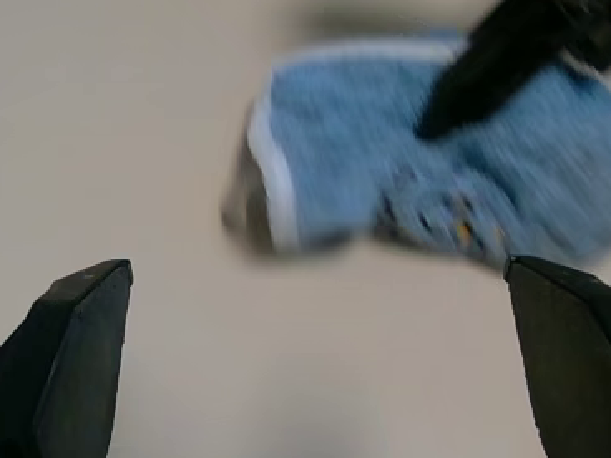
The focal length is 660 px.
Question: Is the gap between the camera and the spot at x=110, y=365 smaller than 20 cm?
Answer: Yes

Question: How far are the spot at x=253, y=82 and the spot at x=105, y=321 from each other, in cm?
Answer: 22 cm

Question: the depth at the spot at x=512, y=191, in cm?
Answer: 27 cm

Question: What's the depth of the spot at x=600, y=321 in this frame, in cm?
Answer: 9 cm

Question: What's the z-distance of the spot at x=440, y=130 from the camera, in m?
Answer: 0.27 m

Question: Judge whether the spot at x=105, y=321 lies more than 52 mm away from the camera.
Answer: Yes

